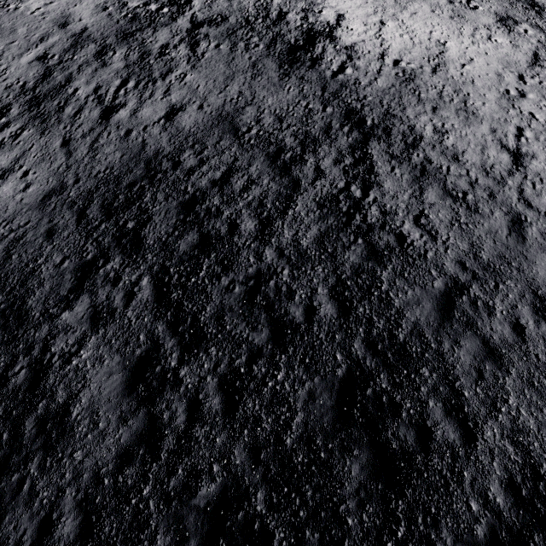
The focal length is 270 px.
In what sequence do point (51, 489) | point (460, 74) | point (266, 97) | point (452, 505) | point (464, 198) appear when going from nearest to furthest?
point (452, 505) → point (51, 489) → point (464, 198) → point (266, 97) → point (460, 74)

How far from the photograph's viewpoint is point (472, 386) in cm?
710

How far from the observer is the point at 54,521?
6.50m

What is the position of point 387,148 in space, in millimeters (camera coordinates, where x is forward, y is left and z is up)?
(11484, -4827, 5222)

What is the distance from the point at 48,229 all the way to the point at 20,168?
372cm

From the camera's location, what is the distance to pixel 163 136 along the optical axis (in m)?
12.0

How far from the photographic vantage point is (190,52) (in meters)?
15.0

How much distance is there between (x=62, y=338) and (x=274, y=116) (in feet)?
39.4

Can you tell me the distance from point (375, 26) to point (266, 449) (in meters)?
23.9

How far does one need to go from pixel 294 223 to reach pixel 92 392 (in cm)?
810

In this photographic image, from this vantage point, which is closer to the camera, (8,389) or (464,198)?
(8,389)

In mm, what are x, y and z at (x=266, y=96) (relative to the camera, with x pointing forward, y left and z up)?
(13195, 309, 8515)

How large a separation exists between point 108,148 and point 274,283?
9.62 metres

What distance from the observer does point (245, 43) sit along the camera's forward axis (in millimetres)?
15523

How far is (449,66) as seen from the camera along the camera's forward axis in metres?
15.2

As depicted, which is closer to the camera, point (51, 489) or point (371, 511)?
point (371, 511)

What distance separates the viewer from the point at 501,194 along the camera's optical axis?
402 inches

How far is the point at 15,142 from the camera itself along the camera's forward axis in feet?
39.5

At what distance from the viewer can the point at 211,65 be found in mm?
14414

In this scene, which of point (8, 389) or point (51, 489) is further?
point (8, 389)

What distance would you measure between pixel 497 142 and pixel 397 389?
460 inches

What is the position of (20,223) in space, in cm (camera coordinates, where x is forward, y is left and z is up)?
(1033, 954, 186)

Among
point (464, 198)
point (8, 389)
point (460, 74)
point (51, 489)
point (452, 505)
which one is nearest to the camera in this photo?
point (452, 505)
